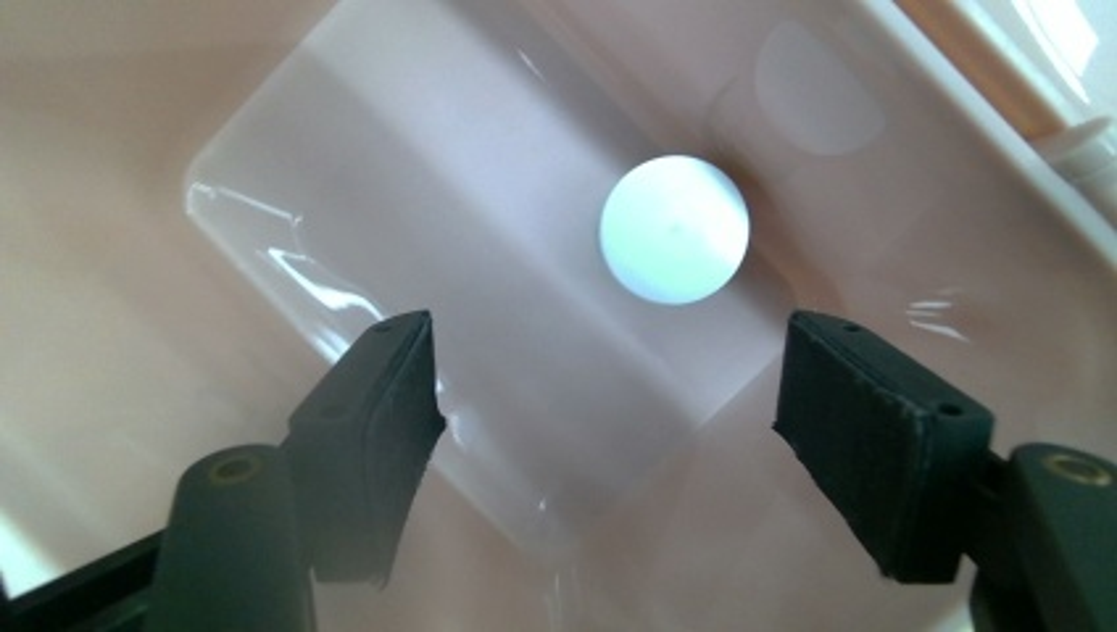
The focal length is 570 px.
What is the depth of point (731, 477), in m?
0.213
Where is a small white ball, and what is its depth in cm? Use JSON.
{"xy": [678, 230], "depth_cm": 15.4}
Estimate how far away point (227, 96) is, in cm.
20.4
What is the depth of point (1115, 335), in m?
0.092
